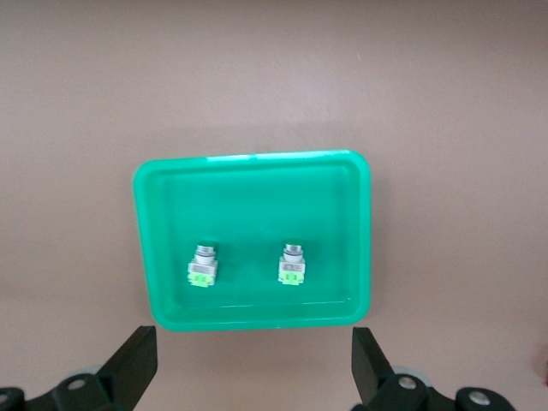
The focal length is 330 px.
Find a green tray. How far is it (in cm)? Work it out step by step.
Pixel: (246, 203)
Opposite edges: (142, 246), (370, 236)
Apparent size = √((370 − 142)² + (246 − 236)²) = 228 px
Real size ≈ 33.2 cm
Distance from the camera = focal length × real size / apparent size = 330 × 33.2 / 228 = 48.1 cm
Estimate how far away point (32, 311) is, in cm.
54.5
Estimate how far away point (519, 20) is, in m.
0.44
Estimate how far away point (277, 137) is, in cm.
47.8
